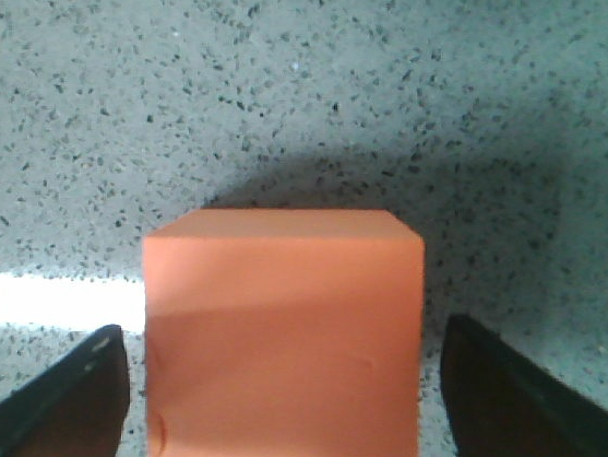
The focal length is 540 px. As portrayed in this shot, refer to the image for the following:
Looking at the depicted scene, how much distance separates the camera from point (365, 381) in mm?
119

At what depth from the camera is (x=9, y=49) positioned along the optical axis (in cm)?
17.0

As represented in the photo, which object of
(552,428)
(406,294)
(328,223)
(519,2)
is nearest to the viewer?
(552,428)

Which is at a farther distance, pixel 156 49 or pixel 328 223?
pixel 156 49

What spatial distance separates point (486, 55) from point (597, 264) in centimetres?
7.5

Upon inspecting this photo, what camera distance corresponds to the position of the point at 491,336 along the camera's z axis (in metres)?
0.106

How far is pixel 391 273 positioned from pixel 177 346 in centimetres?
4.9

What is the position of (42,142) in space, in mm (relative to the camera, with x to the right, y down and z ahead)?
(-86, -28, 173)

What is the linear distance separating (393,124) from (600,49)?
66 millimetres

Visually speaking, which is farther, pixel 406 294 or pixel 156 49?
pixel 156 49

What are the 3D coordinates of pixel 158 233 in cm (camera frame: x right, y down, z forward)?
(-3.3, 0.1, 12.2)

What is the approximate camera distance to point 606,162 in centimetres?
17.3

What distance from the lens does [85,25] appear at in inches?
6.66

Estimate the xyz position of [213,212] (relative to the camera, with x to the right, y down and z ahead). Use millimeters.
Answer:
(-28, -5, 164)

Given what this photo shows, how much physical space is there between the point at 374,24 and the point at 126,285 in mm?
117

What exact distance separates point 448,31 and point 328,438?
12.4cm

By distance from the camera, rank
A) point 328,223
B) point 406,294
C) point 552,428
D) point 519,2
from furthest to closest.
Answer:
point 519,2, point 328,223, point 406,294, point 552,428

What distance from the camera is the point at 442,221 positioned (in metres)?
0.175

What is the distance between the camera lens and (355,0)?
168 millimetres

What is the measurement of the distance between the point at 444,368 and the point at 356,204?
7.0 cm

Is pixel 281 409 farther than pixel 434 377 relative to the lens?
No

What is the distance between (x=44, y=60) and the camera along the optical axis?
0.559 ft

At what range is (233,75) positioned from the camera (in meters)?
0.170
